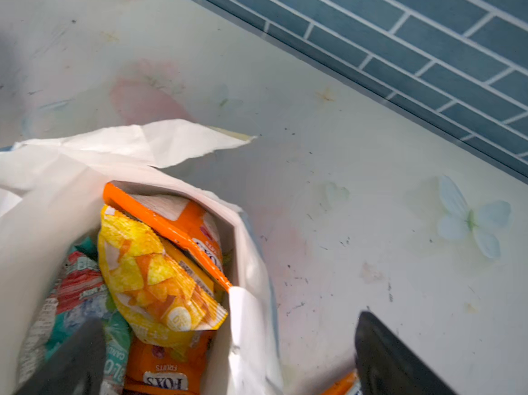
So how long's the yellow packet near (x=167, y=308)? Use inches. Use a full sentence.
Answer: Judging from the image, the yellow packet near (x=167, y=308) is about 4 in long.
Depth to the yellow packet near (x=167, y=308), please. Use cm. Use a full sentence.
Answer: Measured from the camera, the yellow packet near (x=167, y=308) is 23 cm away.
